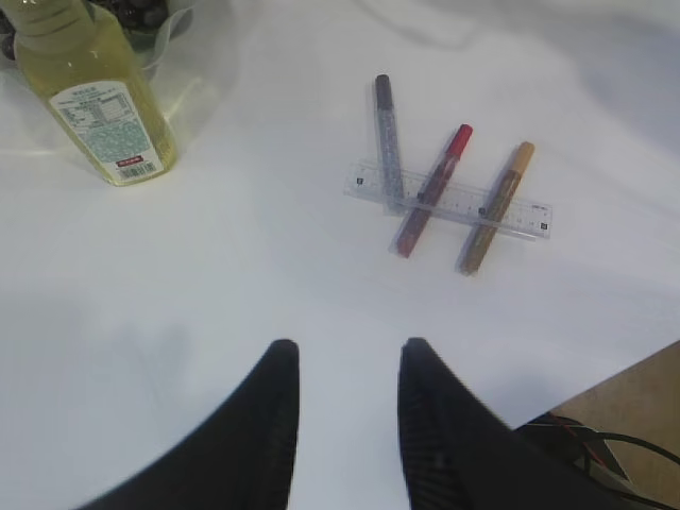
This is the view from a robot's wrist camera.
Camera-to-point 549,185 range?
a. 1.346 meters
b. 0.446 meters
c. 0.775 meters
b.
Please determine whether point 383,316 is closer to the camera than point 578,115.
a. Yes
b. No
a.
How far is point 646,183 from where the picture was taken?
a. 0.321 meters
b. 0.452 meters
b.
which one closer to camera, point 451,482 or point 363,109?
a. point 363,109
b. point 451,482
b.
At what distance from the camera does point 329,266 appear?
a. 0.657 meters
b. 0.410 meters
b.
